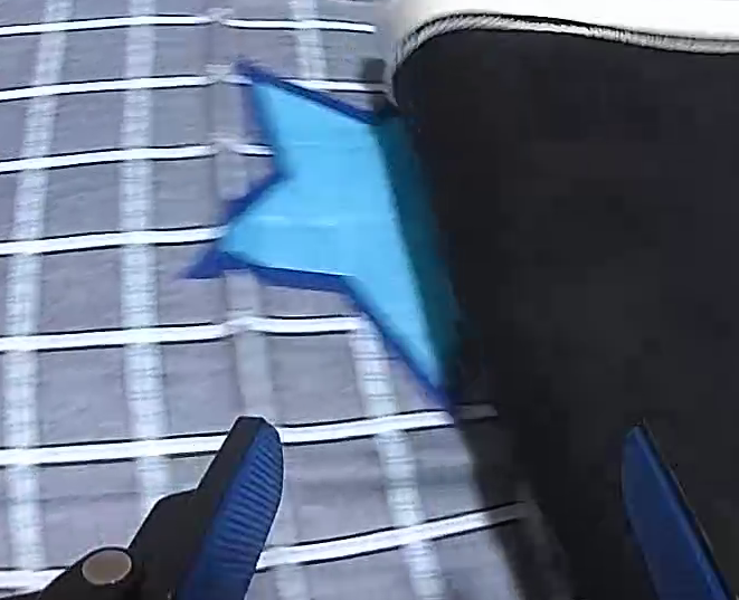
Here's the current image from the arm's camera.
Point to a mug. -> No mug visible.
Report the depth value at the checked blanket at column 16, row 263. I need it in cm. -> 22.8
